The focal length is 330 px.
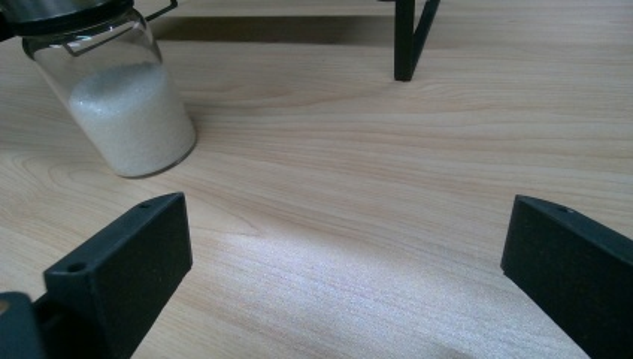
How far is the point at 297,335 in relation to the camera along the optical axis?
0.484 feet

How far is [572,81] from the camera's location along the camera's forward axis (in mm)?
263

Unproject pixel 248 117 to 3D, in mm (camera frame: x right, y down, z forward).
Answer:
(-61, -56, 294)

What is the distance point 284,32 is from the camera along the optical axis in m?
0.441

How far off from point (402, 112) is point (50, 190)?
28.9 centimetres

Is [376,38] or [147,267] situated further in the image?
[376,38]

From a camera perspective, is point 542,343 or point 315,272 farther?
point 315,272

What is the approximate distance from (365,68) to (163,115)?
19.9cm

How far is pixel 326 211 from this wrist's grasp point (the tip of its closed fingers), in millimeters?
88

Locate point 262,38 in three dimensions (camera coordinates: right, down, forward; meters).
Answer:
(-0.073, -0.190, 0.437)

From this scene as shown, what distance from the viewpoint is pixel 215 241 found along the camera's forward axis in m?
0.195

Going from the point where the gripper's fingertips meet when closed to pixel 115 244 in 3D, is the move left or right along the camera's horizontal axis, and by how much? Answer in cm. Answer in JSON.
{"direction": "left", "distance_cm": 4.8}

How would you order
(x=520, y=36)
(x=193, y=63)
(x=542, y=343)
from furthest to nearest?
(x=193, y=63) > (x=520, y=36) > (x=542, y=343)

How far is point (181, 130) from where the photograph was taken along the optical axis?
9.87 inches

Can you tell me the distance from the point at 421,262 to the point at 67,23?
0.229 m

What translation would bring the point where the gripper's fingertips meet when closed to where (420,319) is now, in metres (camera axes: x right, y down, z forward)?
(0.038, 0.057, 0.033)

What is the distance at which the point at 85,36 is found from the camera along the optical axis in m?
0.184

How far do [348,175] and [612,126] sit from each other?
0.598ft

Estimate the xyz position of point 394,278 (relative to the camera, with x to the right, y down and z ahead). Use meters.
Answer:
(0.039, 0.050, 0.162)

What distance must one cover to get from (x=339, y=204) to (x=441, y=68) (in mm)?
192

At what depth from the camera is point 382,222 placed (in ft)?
0.617

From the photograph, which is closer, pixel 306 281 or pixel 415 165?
pixel 306 281

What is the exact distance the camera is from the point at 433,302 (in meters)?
0.150

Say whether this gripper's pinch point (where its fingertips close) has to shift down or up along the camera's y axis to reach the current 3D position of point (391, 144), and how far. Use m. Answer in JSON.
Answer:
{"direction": "up", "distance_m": 0.032}

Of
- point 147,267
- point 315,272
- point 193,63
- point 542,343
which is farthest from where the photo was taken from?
point 193,63

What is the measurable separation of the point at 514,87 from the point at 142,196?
306mm

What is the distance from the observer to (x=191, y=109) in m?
0.320
